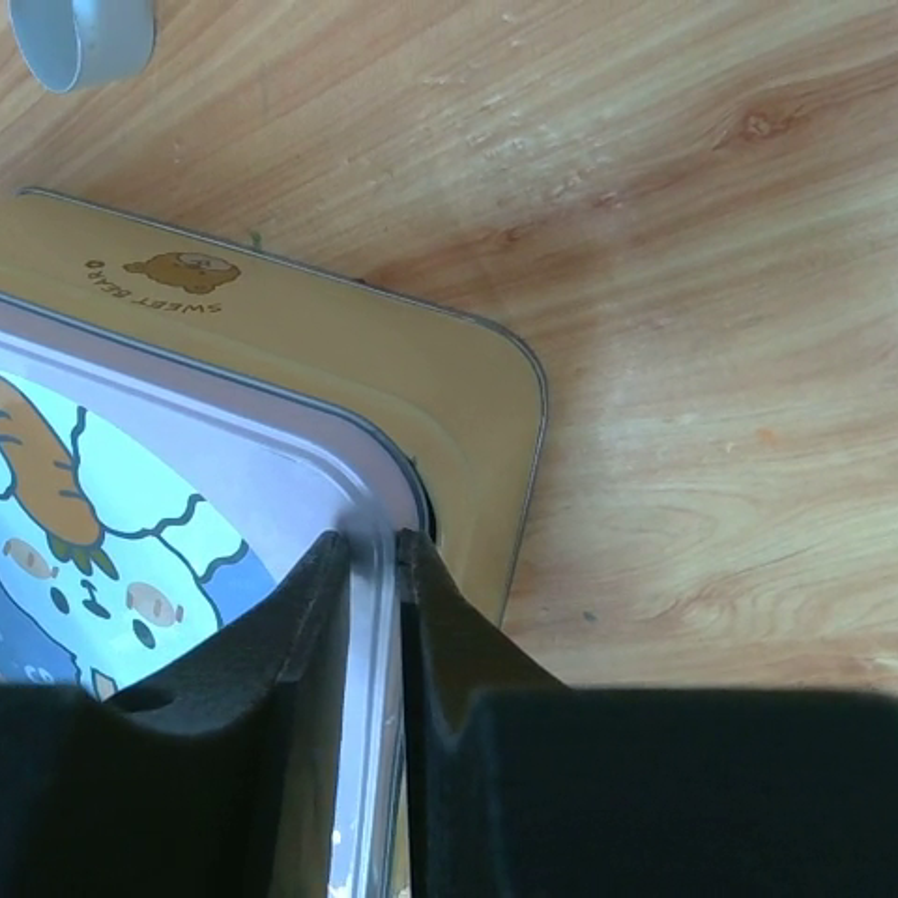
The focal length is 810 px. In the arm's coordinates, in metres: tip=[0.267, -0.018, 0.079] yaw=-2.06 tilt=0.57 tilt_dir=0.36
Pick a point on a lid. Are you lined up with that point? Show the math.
Lid: at (109, 485)
Spot straight below the gripper: (502, 407)
Gap right in the picture ≈ -0.068 m
Gap up in the picture ≈ -0.004 m
Picture right, in the arm's axes = (cos(yaw), sin(yaw)) = (cos(-2.06), sin(-2.06)) = (-0.470, -0.883)
Picture up, in the arm's axes = (-sin(yaw), cos(yaw)) = (0.883, -0.470)
Move = gap right × picture right + gap up × picture up = -0.068 × (-0.470, -0.883) + (-0.004) × (0.883, -0.470) = (0.028, 0.062) m
New position = tip + move = (0.267, -0.018) + (0.028, 0.062) = (0.295, 0.044) m
Length of the move = √(0.028² + 0.062²) = 0.068 m
Lined up (within 0.02 m)? 0.068 ≥ 0.02, so no
